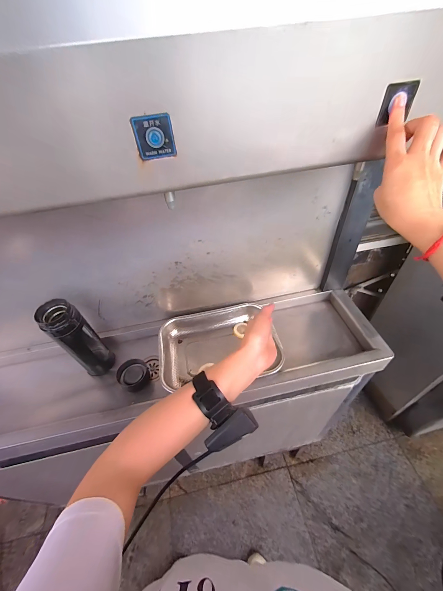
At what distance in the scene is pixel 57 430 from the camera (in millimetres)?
540

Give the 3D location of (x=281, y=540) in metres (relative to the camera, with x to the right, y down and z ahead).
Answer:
(0.262, 1.068, 1.072)

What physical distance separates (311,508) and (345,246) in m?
1.209

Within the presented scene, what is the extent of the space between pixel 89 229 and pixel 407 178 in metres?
0.516

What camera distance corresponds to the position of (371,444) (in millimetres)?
1273

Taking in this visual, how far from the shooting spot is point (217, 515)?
1.134 meters

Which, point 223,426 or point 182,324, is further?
point 182,324

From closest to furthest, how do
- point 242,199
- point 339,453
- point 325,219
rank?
point 242,199 < point 325,219 < point 339,453

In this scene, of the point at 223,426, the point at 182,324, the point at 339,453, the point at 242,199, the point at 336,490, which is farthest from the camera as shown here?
the point at 339,453

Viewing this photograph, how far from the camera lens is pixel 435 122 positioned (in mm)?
279

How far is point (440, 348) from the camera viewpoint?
0.949 m

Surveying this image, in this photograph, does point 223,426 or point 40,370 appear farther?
point 40,370

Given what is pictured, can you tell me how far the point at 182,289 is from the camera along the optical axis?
621mm

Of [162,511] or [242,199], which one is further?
[162,511]

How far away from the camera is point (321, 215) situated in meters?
0.552

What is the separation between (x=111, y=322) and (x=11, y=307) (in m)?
0.397

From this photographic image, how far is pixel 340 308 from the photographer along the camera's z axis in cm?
68.6

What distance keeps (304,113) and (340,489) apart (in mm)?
1535

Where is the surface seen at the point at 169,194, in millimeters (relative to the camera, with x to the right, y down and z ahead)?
(-76, -147, 357)

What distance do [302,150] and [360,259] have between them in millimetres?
761

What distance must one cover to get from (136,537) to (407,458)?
133.1 cm

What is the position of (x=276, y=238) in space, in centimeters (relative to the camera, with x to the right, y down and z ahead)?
(13.1, -13.3, 58.0)

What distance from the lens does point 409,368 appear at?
1.101 m
